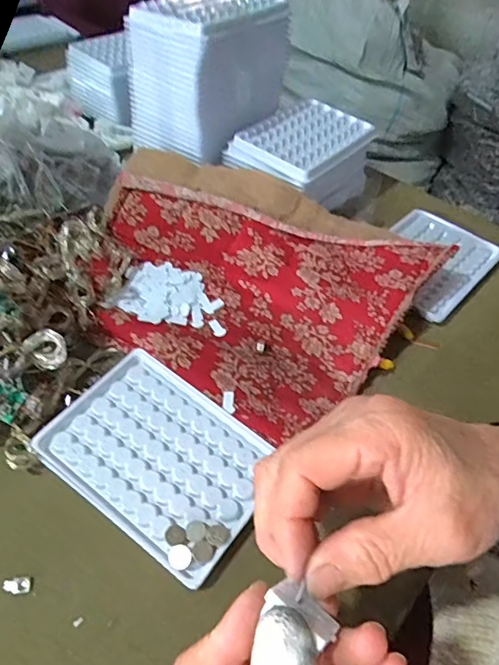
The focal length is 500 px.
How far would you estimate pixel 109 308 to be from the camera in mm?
388

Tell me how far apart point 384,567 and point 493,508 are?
4.9 cm

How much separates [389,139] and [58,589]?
155.8 cm

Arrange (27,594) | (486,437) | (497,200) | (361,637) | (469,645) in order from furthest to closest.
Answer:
1. (497,200)
2. (469,645)
3. (27,594)
4. (486,437)
5. (361,637)

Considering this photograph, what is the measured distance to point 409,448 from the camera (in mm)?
192

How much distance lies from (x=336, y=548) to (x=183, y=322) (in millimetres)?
233

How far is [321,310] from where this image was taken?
388 mm

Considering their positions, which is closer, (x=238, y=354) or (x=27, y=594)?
(x=27, y=594)

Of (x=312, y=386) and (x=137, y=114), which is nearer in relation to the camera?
(x=312, y=386)

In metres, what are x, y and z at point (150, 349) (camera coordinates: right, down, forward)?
(-0.073, 0.012, 0.360)

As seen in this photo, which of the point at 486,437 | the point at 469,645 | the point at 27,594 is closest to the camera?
the point at 486,437

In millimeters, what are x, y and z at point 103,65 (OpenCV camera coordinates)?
(-164, -299, 553)

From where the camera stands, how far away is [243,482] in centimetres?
30.1

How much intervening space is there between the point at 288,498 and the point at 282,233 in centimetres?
27.9

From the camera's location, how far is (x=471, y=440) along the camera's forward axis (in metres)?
0.21

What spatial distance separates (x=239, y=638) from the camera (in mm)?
188

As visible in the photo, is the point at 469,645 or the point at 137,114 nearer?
the point at 469,645

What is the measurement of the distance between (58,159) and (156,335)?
0.676 feet

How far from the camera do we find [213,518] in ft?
0.94

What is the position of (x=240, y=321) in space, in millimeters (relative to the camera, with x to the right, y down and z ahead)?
(-7, -8, 392)

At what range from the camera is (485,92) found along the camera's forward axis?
142.2 centimetres

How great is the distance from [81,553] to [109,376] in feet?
0.36

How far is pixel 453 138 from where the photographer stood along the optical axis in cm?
166.7
